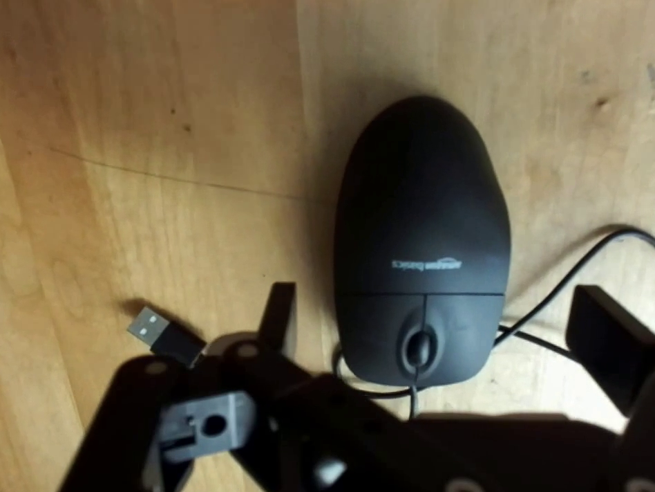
the spot at pixel (x=421, y=54) depth (from camera): 0.17 metres
depth of the spot at pixel (x=264, y=228): 0.20 metres
sensor-to-spot at pixel (x=461, y=171) distance: 0.16 metres
the spot at pixel (x=10, y=259) camera distance: 0.21 metres
the spot at pixel (x=410, y=322) distance to camera: 0.17 metres
the spot at pixel (x=126, y=60) depth from viewpoint: 0.18 metres
